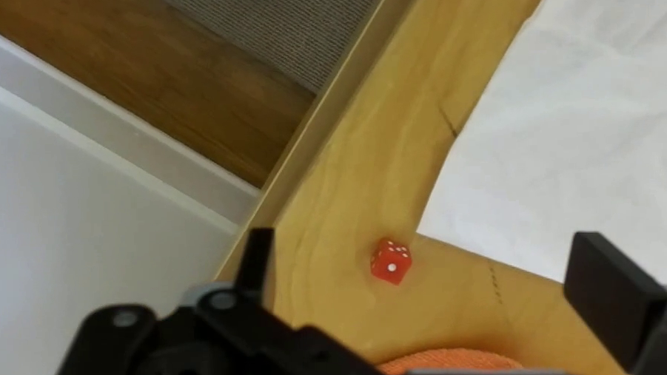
The distance between the lens and the die at pixel [390, 261] is 26.0cm.
The camera is separated from the spot at [423, 150] by 25.6cm.
When the spot at [203, 112] and the spot at [182, 354] are compared by distance to the camera, the closer is the spot at [182, 354].
